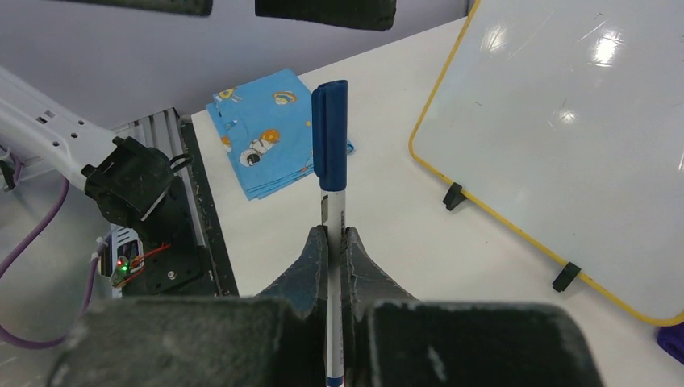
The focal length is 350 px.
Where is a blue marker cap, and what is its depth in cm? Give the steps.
Pixel: (328, 97)
Edge pixels: (329, 82), (329, 190)
Span in pixels = 190 − 82 = 108 px
True span ≈ 4.0 cm
Distance = focal length × true span / span in pixels = 350 × 4.0 / 108 = 13.0 cm
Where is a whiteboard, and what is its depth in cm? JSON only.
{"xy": [549, 126], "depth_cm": 37.4}
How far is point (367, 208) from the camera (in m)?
0.486
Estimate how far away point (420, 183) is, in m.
0.502
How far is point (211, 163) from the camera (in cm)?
58.6
